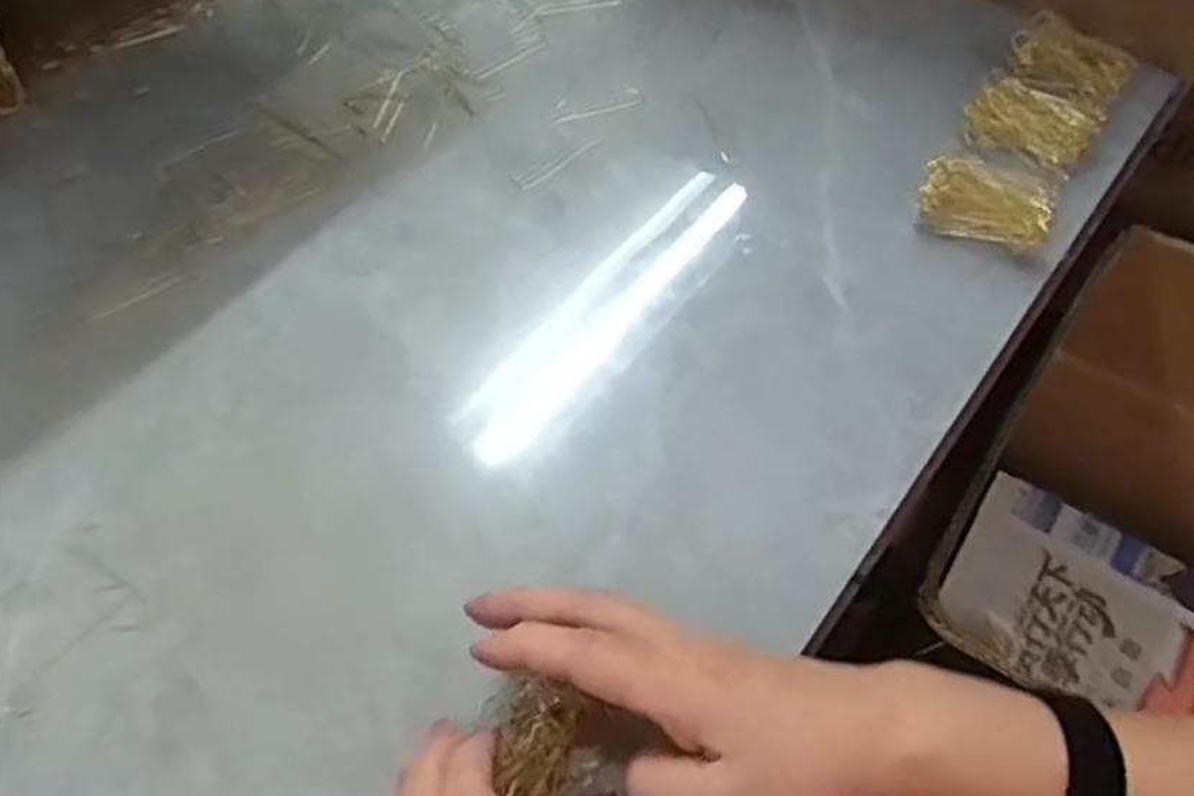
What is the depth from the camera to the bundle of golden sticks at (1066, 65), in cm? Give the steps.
Edge pixels: (1015, 34), (1120, 90)
True size across the view ≈ 7.6 cm
Apparent size = √((1120 - 1015)² + (90 - 34)²) = 119 px
Focal length ≈ 940 px
Distance = focal length × true size / apparent size = 940 × 7.6 / 119 = 60.0 cm
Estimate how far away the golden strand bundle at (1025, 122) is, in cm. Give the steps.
Edge pixels: (969, 101), (1088, 149)
True size across the view ≈ 7.7 cm
Apparent size = √((1088 - 969)² + (149 - 101)²) = 128 px
Distance = focal length × true size / apparent size = 940 × 7.7 / 128 = 56.5 cm
